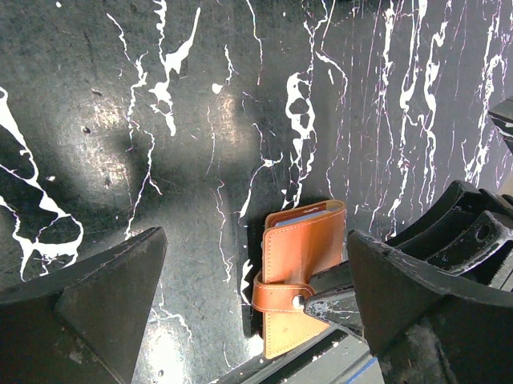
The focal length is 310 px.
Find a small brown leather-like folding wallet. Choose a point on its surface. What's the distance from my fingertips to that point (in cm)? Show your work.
Where the fingertips would meet: at (253, 235), depth ≈ 14.9 cm
Small brown leather-like folding wallet: at (303, 238), depth ≈ 21.1 cm
Forward = object depth - fingertip depth = 21.1 - 14.9 = 6.2 cm
Right of the fingertips ≈ 3.3 cm
Down from the fingertips ≈ 1.0 cm
Straight-line distance = sqrt(forward^2 + right^2 + down^2) = sqrt(6.2^2 + 3.3^2 + 1.0^2) = 7.1 cm
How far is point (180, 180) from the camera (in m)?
0.171
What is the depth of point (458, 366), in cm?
6.8
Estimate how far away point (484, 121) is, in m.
0.387
